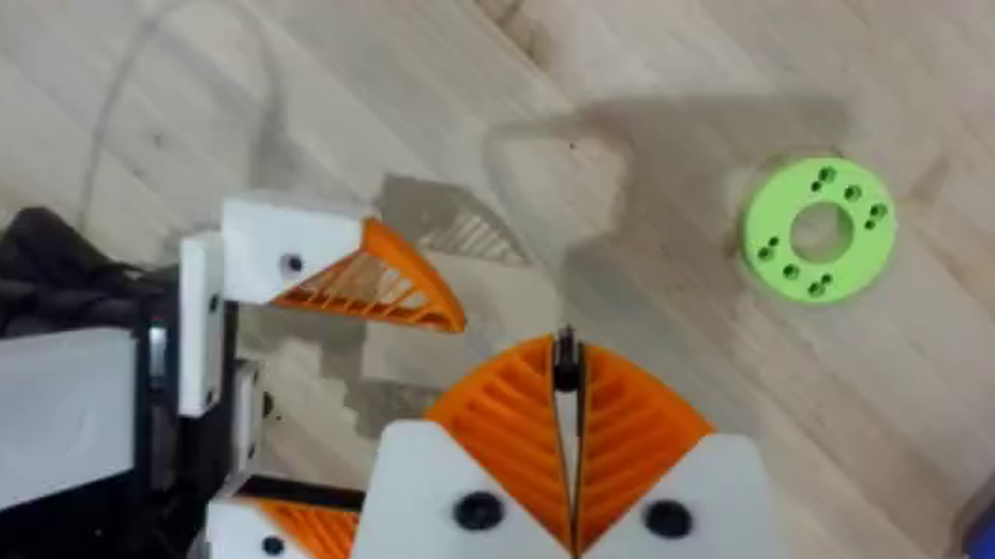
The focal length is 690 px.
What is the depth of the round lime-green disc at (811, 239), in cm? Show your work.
True size ≈ 8.6 cm
Edge pixels: (767, 283), (874, 177)
Size in pixels = √((874 - 767)² + (283 - 177)²) = 151 px
Distance from the camera = focal length × true size / size in pixels = 690 × 8.6 / 151 = 39.3 cm
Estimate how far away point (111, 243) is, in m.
0.46
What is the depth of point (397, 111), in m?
0.42
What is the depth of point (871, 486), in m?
0.48
